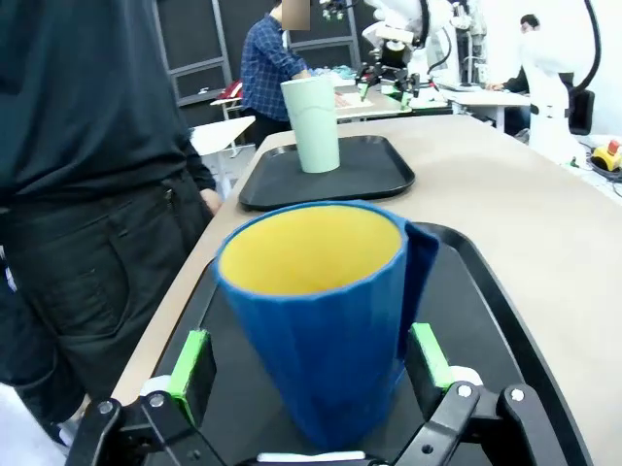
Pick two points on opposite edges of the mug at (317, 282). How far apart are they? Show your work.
True span: about 9.2 cm
Opposite edges: (282, 397), (343, 202)
Apparent span = sqrt((343 - 282)^2 + (397 - 202)^2) = 204 px
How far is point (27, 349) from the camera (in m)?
0.231
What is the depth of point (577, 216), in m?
0.344
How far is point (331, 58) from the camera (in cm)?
425.5
